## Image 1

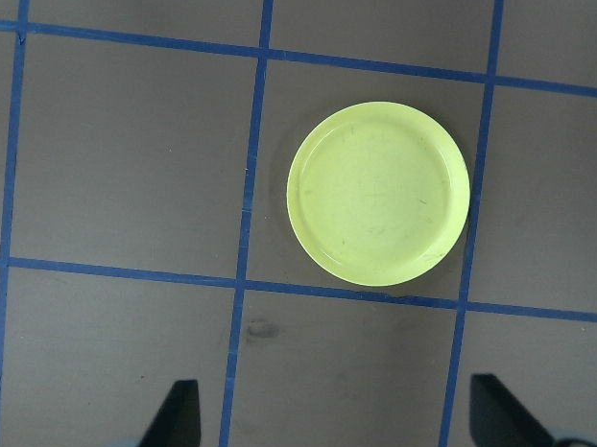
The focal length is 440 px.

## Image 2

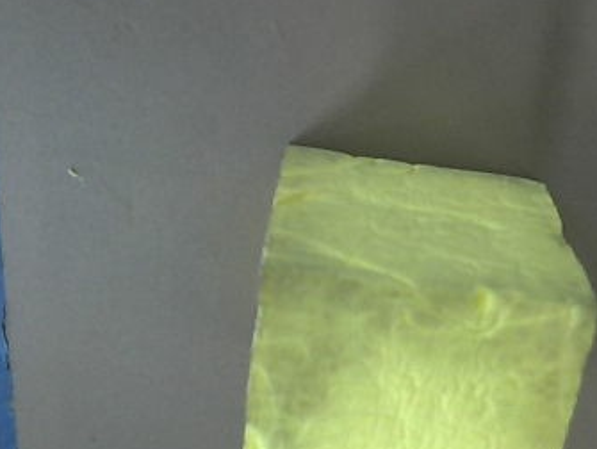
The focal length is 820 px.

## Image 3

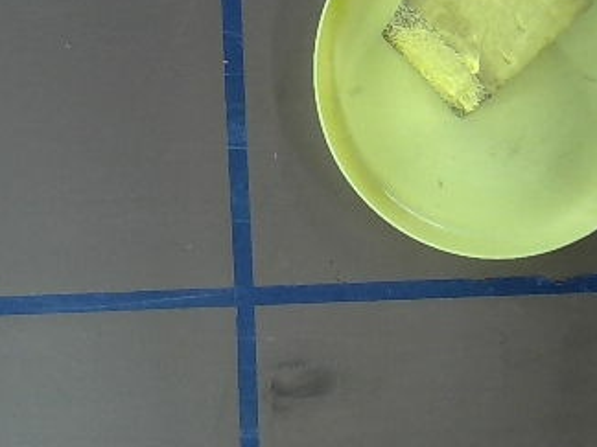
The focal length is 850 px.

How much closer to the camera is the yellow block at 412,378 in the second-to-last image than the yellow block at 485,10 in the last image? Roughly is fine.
26 centimetres

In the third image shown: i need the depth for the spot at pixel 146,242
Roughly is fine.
44 centimetres

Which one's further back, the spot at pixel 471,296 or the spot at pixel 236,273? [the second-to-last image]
The spot at pixel 236,273

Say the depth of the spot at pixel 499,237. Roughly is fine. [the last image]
44 centimetres

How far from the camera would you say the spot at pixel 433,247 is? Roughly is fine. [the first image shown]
46 centimetres

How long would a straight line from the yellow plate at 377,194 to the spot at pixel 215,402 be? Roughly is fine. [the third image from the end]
28 centimetres

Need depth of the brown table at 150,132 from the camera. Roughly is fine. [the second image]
20 centimetres

